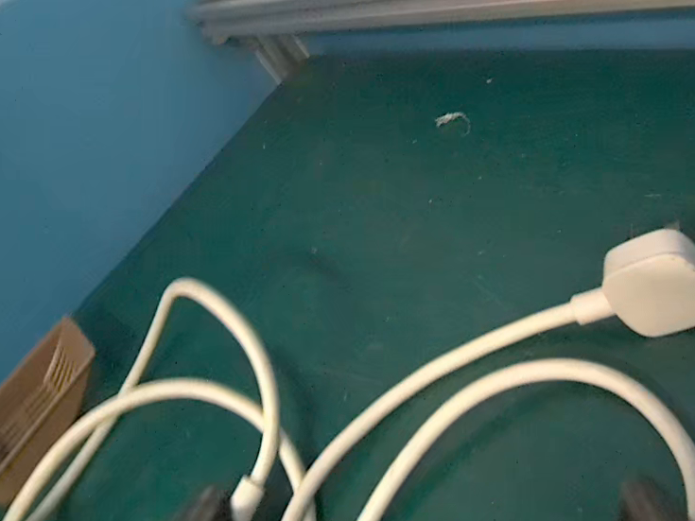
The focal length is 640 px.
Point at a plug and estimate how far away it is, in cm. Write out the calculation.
Location: (655, 290)
Opposite edges: (625, 242), (657, 335)
Apparent size = sqrt((657 - 625)**2 + (335 - 242)**2) = 98 px
Actual size ~ 3.6 cm
Distance = focal length * actual size / apparent size = 640 * 3.6 / 98 = 23.5 cm
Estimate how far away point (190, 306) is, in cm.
44.0
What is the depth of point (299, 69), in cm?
63.9
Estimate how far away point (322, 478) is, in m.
0.272
